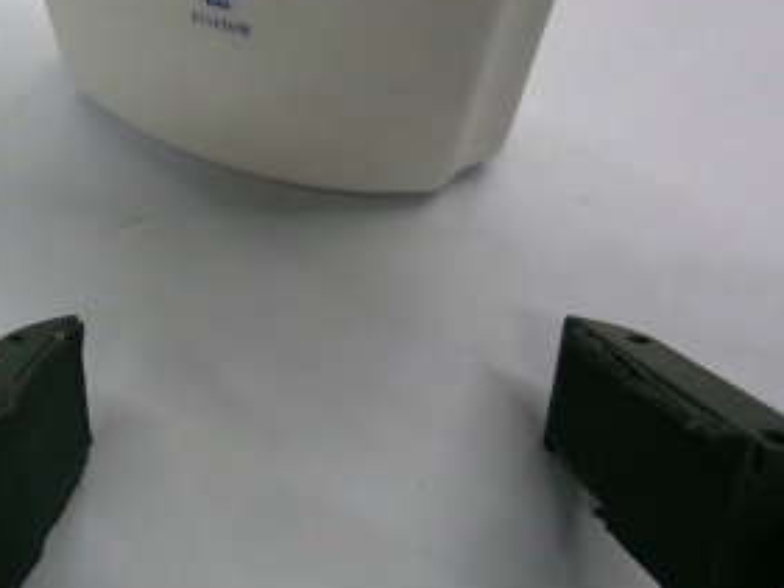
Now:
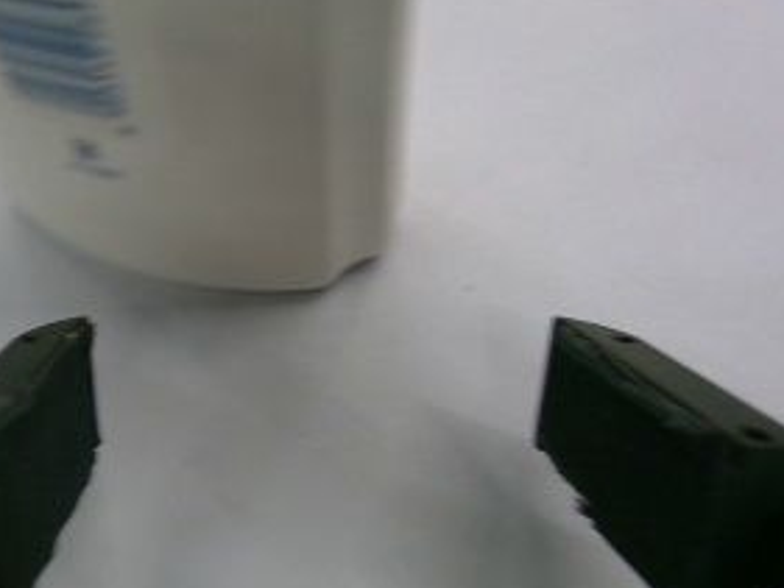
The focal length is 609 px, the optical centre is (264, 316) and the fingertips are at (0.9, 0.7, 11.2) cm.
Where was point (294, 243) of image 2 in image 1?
[415, 142]
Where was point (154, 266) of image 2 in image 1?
[246, 160]
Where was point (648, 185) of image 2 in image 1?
[755, 111]
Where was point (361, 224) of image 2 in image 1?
[490, 123]
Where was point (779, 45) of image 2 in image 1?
out of view
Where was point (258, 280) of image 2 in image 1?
[365, 177]
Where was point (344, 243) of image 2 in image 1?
[469, 143]
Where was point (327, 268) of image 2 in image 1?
[445, 166]
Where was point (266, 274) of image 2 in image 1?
[376, 170]
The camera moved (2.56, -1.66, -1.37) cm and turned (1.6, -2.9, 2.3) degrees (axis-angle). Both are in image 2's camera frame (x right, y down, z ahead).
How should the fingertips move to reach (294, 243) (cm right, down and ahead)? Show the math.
In image 1: (415, 142)
Lens distortion: small
Without the rotation = (415, 142) rotated by (-1.6, 2.9, -2.3) degrees = (440, 151)
Parallax in x = 440 − 294 = 146 px
Pixels from centre = 440 − 264 = 176 px
Depth = (focal length × move right − pixels from centre × move ahead) / parallax = (609 × 2.56 − 176 × (-1.37)) / 146 = (1559.04 − (-241.12)) / 146 = 1800.16 / 146 = 12.3 cm
Right of the camera = (x − centre x) × depth / focal length = (294 − 264) × 12.3 / 609 = 0.6 cm
Down from the camera = (y − centre y) × depth / focal length = (243 − 316) × 12.3 / 609 = -1.5 cm
From the fingertips = (right, down, depth) − fingertips = (0.6, -1.5, 12.3) − (0.9, 0.7, 11.2) = (-0.3, -2.2, 1.1) cm
Would closing now pinch that exact spot? no
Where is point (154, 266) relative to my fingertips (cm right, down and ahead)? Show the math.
In image 1: (246, 160)
Lens distortion: small
Without the rotation = (246, 160) rotated by (-1.6, 2.9, -2.3) degrees = (271, 178)
Parallax in x = 271 − 154 = 117 px
Pixels from centre = 271 − 264 = 7 px
Depth = (focal length × move right − pixels from centre × move ahead) / parallax = (609 × 2.56 − 7 × (-1.37)) / 117 = (1559.04 − (-9.59)) / 117 = 1568.63 / 117 = 13.4 cm
Right of the camera = (x − centre x) × depth / focal length = (154 − 264) × 13.4 / 609 = -2.4 cm
Down from the camera = (y − centre y) × depth / focal length = (266 − 316) × 13.4 / 609 = -1.1 cm
From the fingertips = (right, down, depth) − fingertips = (-2.4, -1.1, 13.4) − (0.9, 0.7, 11.2) = (-3.3, -1.8, 2.2) cm
Would closing now pinch that exact spot? no
